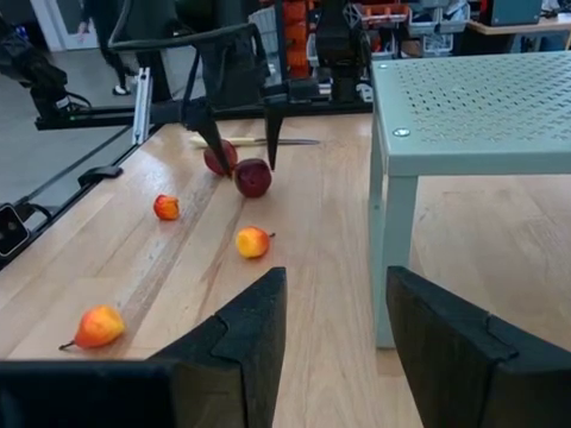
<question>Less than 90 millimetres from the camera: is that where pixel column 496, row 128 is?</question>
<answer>nope</answer>
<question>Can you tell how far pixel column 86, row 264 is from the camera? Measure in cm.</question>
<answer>39.5 centimetres</answer>
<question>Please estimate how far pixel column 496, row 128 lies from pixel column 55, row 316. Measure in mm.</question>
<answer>362 millimetres</answer>
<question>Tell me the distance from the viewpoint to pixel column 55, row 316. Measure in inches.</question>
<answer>13.2 inches</answer>
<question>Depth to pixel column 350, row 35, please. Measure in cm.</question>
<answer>64.5 centimetres</answer>
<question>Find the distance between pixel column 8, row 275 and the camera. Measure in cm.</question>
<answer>39.3 centimetres</answer>
